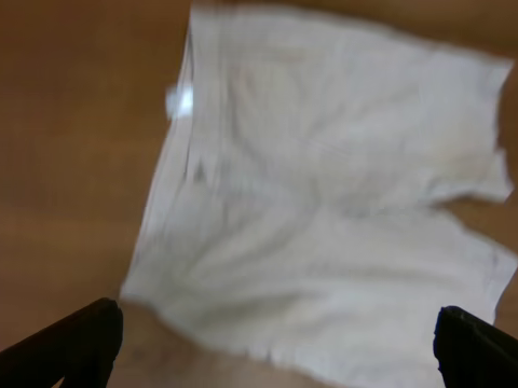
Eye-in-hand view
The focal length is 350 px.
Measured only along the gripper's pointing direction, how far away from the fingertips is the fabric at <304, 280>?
30.9 centimeters
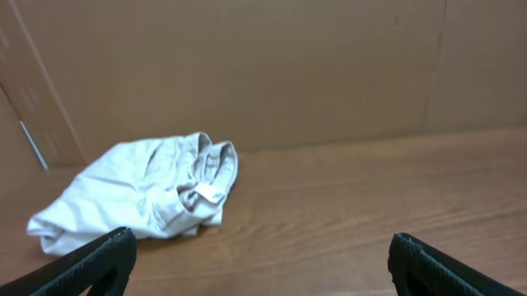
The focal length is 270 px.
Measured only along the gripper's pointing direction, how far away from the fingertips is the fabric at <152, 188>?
29.5 centimeters
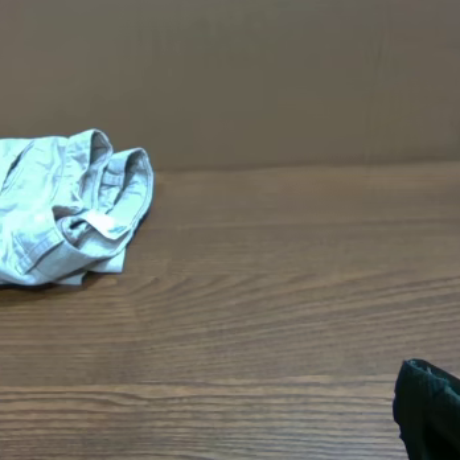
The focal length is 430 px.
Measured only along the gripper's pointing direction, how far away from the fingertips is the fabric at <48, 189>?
36.4 centimeters
